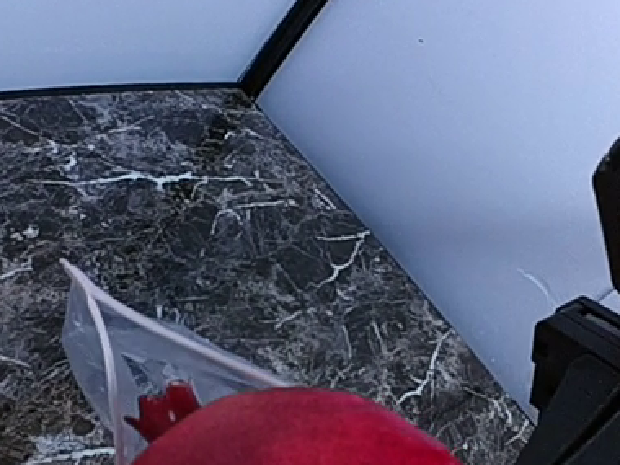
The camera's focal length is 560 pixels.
The spot at pixel (411, 348) is at a depth of 642 millimetres.
Measured point to point, the spot at pixel (609, 103) and the spot at pixel (376, 274) are 379 millimetres apart.
From the lens, the spot at pixel (332, 13) is about 820 millimetres away.
